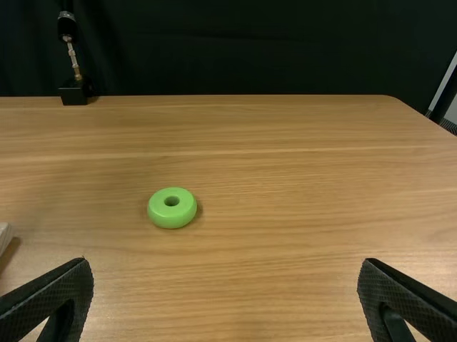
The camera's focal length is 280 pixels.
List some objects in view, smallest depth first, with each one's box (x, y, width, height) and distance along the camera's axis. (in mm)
- green toy ring: [148, 187, 49, 42]; 293 mm
- black metal stand: [59, 77, 34, 28]; 527 mm

